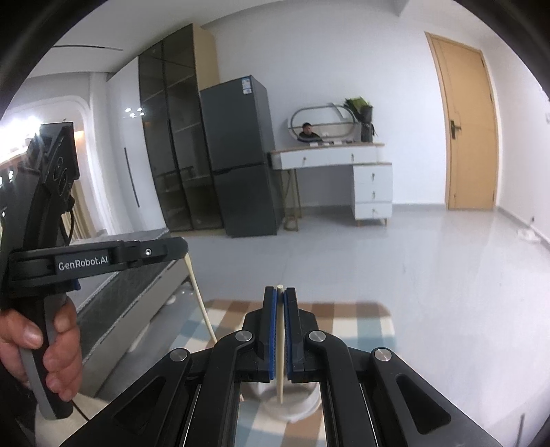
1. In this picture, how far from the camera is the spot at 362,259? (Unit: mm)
1327
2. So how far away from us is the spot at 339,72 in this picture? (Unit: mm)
1502
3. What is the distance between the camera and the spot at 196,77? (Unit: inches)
54
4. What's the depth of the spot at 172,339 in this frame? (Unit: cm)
89
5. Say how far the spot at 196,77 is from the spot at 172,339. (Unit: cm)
201
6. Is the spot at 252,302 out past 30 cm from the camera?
yes
